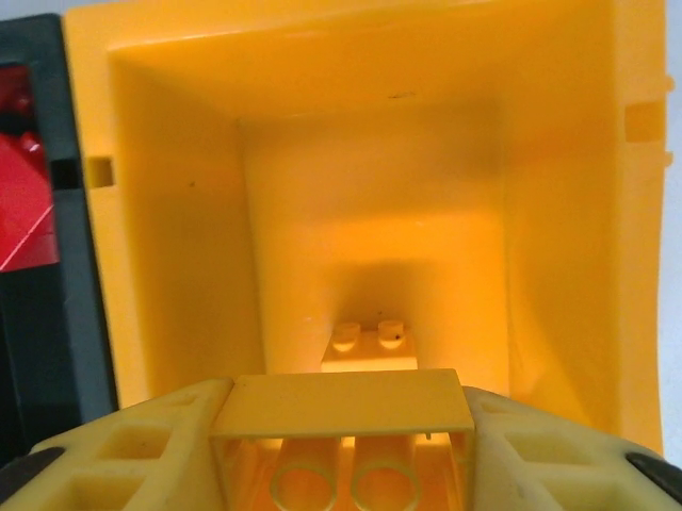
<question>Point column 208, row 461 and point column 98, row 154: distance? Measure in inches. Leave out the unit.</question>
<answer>2.7</answer>
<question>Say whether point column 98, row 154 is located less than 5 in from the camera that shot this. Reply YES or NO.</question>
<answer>YES</answer>
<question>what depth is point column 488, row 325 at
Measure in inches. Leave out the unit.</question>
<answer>6.3</answer>
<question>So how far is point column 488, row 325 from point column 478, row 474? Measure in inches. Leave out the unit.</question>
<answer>3.7</answer>
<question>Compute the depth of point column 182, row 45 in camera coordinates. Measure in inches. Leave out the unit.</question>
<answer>3.5</answer>
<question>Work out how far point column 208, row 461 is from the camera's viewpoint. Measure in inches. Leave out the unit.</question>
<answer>2.8</answer>
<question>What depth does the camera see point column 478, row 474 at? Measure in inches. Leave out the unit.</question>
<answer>2.8</answer>
